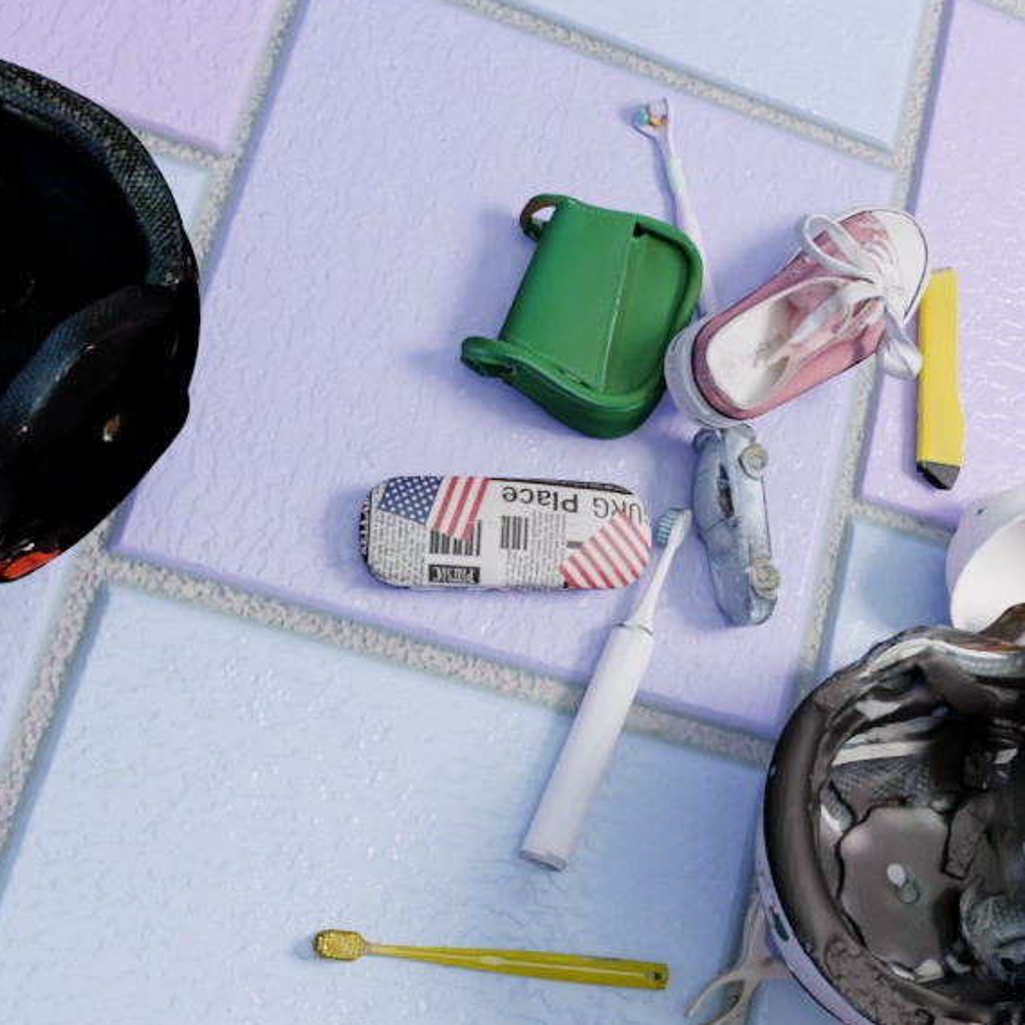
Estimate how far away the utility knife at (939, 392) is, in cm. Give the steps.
Edges: (940, 269), (939, 489)
Real size across the line of sight ≈ 14.0 cm
Apparent size = √((940 − 939)² + (489 − 269)²) = 220 px
Focal length ≈ 1660 px
Distance from the camera = focal length × real size / apparent size = 1660 × 14.0 / 220 = 105.6 cm
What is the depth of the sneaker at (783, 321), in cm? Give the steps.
Edges: (667, 353), (927, 280)
Real size across the line of sight ≈ 15.8 cm
Apparent size = √((927 − 667)² + (353 − 280)²) = 270 px
Distance from the camera = focal length × real size / apparent size = 1660 × 15.8 / 270 = 97.1 cm
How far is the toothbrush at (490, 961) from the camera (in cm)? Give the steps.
Edges: (311, 943), (669, 977)
Real size across the line of sight ≈ 18.9 cm
Apparent size = √((669 − 311)² + (977 − 943)²) = 360 px
Distance from the camera = focal length × real size / apparent size = 1660 × 18.9 / 360 = 87.1 cm
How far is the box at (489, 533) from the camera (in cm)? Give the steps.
Edges: (360, 531), (652, 535)
Real size across the line of sight ≈ 16.3 cm
Apparent size = √((652 − 360)² + (535 − 531)²) = 292 px
Distance from the camera = focal length × real size / apparent size = 1660 × 16.3 / 292 = 92.7 cm
